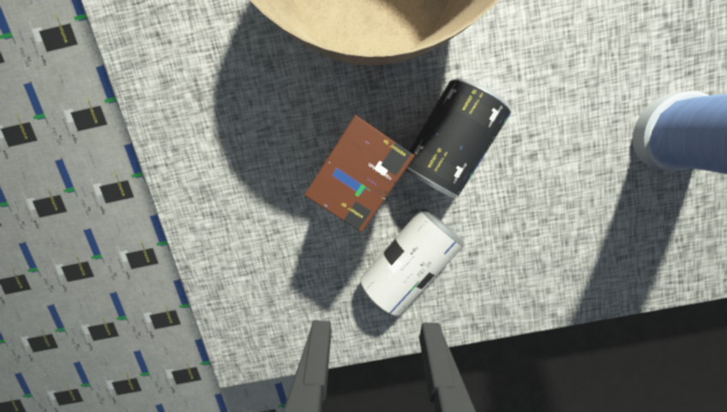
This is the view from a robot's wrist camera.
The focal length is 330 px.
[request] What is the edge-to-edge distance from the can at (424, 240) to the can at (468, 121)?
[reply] 2.8 cm
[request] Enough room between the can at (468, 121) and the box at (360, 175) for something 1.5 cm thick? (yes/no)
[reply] no
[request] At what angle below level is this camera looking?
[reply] 77°
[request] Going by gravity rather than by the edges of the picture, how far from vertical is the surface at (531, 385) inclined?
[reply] 0°
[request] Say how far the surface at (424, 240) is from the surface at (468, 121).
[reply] 13.3 cm
